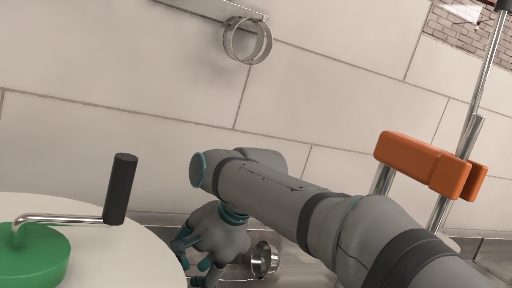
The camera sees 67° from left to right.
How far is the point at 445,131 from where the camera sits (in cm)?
113.9

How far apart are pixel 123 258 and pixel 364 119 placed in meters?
0.71

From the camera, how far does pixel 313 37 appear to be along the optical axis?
84.2cm

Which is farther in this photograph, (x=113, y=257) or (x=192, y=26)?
(x=192, y=26)

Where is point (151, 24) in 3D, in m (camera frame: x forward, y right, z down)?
(0.689, -0.186, -0.212)

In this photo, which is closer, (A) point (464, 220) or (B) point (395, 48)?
(B) point (395, 48)

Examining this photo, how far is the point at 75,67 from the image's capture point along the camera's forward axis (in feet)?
2.16

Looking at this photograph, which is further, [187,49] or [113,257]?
[187,49]

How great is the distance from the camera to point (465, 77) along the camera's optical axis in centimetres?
110.0

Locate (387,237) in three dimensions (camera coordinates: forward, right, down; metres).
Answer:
(0.299, 0.101, 0.072)

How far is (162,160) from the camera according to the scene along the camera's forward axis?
2.563ft

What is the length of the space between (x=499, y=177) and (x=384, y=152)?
0.91 metres

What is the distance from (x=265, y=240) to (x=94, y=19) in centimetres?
60.4

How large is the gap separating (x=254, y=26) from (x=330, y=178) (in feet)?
1.45

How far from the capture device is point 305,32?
32.64 inches

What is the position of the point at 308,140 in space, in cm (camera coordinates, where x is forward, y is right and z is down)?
(92.7, 12.6, -0.8)

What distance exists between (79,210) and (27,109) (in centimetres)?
23.6

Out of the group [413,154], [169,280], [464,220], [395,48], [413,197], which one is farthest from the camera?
[464,220]

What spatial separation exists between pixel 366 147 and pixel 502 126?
56.5 centimetres

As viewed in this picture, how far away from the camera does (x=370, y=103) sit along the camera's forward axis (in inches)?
38.40

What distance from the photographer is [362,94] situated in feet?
3.13

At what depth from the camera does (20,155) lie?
665 mm

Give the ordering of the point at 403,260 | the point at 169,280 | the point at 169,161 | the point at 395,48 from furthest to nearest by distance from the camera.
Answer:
the point at 395,48
the point at 169,161
the point at 169,280
the point at 403,260
